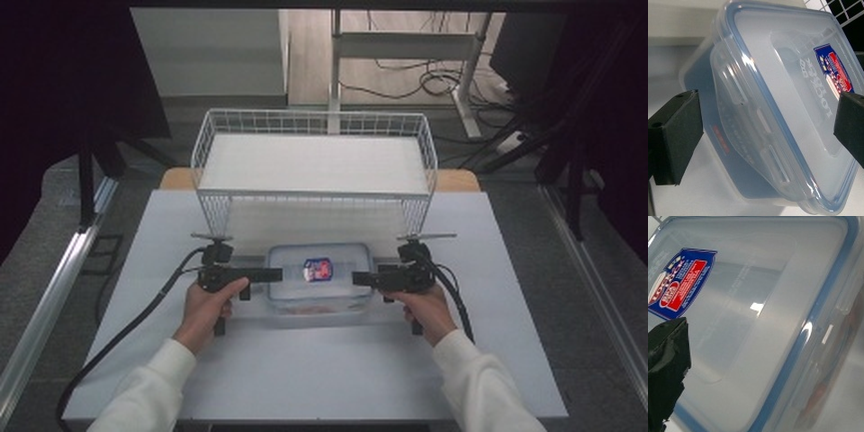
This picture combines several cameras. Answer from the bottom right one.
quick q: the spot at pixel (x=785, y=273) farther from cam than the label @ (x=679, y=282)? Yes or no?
no

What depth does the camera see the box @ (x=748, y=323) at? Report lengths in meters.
~0.107 m

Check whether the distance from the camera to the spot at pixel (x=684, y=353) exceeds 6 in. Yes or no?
no

